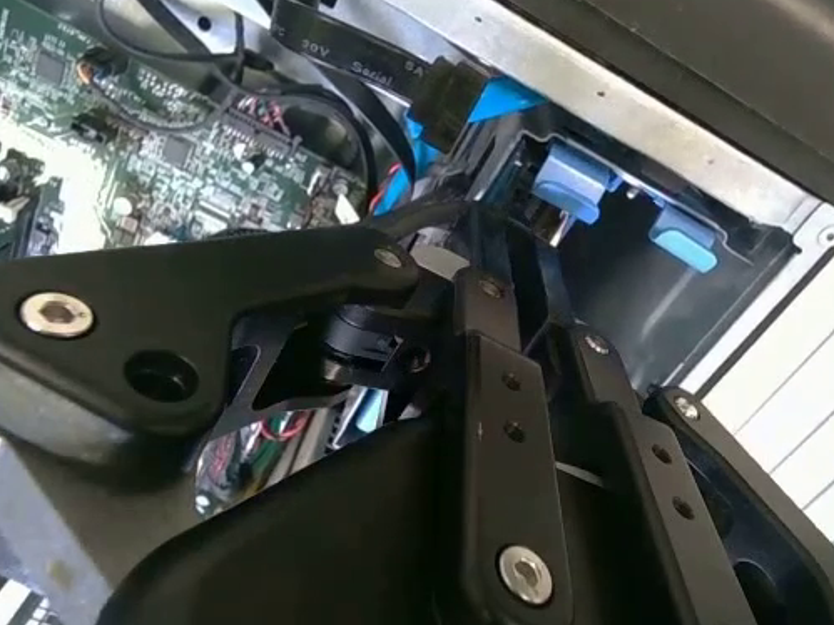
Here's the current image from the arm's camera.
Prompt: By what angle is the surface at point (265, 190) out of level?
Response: 3 deg

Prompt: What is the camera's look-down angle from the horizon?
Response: 56 deg

